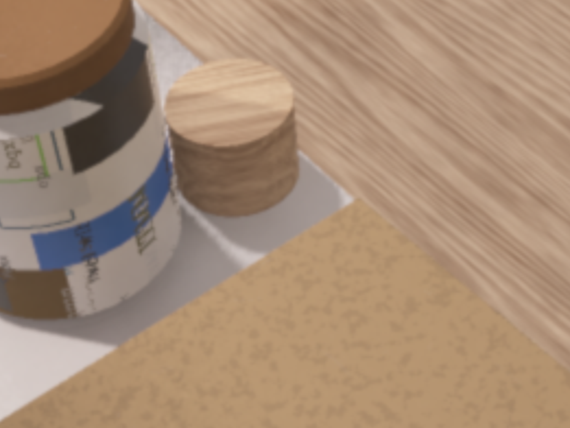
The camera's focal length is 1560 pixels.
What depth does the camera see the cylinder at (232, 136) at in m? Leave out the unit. 0.567
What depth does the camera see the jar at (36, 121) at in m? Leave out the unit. 0.490
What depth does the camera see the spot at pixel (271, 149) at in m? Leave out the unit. 0.573
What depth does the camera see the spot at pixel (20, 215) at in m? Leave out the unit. 0.514
